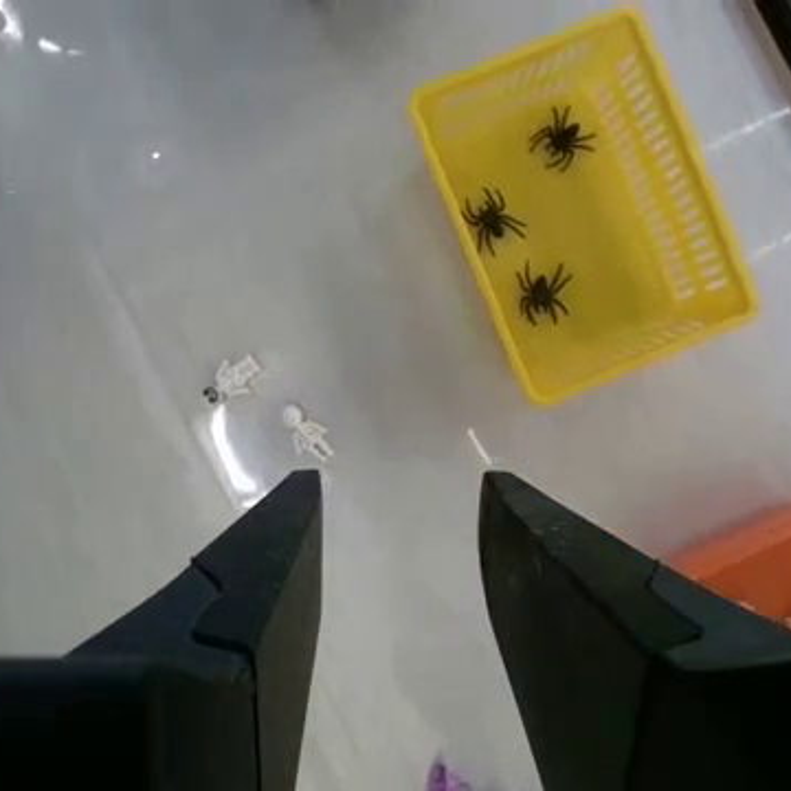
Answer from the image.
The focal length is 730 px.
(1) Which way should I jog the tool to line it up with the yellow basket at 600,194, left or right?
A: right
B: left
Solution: A
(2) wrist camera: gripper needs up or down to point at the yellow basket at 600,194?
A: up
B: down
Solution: A
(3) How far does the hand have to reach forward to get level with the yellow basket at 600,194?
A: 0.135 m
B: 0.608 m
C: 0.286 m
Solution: C
